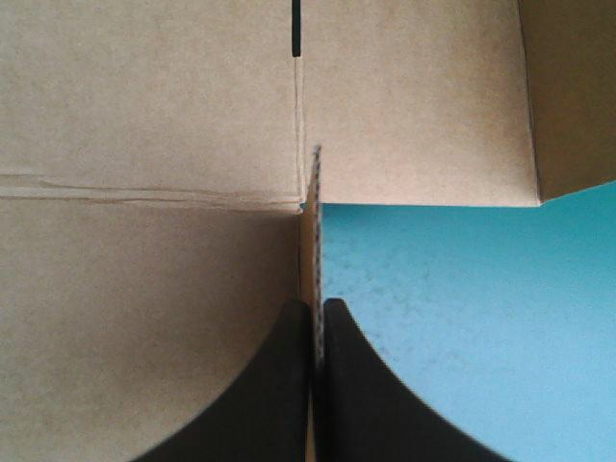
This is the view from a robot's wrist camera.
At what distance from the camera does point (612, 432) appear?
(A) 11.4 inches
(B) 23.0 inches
(A)
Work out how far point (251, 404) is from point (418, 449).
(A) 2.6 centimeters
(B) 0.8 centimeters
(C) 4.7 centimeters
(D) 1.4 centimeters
(A)
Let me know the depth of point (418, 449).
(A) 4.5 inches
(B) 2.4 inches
(B)
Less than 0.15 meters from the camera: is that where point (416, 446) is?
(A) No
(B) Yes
(B)
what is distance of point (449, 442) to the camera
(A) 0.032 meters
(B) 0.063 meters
(B)
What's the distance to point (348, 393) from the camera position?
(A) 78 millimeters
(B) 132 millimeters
(A)
